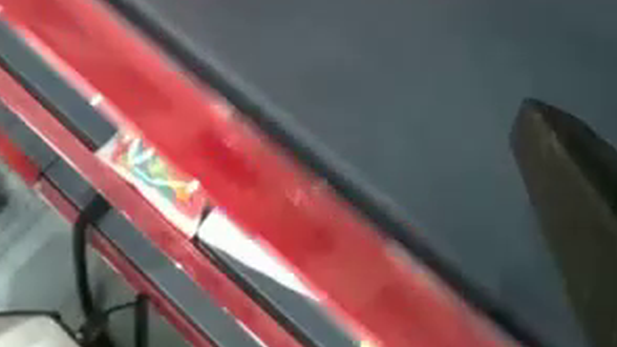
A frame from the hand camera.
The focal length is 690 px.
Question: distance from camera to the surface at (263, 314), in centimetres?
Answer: 62.9 centimetres

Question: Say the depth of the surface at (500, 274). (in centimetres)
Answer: 21.2 centimetres

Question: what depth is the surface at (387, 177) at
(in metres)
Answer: 0.220 metres

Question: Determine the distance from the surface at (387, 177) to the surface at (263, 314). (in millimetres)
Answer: 433 millimetres

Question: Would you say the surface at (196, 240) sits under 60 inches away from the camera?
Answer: yes

